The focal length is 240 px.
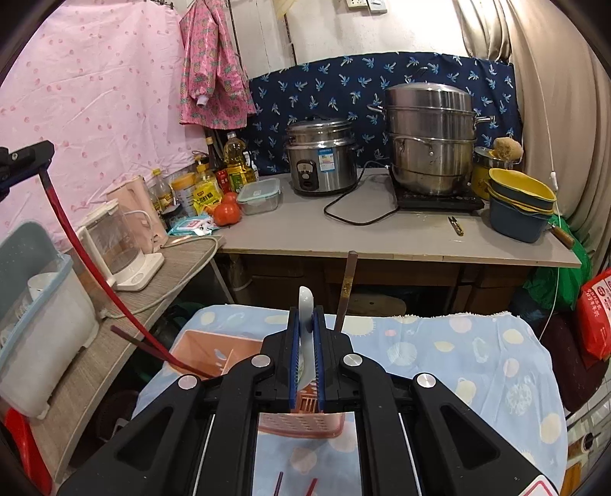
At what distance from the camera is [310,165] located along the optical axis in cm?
72.6

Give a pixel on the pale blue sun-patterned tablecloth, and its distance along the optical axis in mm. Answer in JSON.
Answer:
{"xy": [477, 355], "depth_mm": 265}

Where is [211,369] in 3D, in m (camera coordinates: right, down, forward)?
(-0.127, 0.151, 0.273)

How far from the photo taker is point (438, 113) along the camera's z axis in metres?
0.445

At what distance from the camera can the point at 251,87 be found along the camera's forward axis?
2.799 feet

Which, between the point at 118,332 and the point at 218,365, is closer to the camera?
the point at 118,332

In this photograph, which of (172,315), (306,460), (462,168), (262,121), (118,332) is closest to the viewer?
(118,332)

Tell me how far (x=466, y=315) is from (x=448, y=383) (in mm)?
166

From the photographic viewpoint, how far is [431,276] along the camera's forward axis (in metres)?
0.623

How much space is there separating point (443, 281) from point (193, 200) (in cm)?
90.5

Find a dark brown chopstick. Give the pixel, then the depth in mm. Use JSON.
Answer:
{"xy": [131, 339], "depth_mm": 183}

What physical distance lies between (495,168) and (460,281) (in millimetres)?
378

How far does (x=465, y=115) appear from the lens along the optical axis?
433 millimetres

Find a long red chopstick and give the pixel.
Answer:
(92,266)

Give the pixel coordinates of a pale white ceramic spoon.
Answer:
(305, 335)

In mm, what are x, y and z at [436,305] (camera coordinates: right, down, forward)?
(503, 190, 808)

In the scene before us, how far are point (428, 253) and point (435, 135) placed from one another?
0.309 m

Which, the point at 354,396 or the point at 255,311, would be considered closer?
the point at 354,396

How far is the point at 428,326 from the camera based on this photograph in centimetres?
35.8

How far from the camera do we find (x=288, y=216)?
28.45 inches

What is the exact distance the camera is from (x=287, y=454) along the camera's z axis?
0.749 feet

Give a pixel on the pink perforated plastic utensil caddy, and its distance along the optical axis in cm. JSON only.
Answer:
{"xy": [214, 353], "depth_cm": 26.3}

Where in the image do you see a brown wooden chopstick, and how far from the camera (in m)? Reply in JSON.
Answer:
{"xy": [345, 292], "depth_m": 0.183}
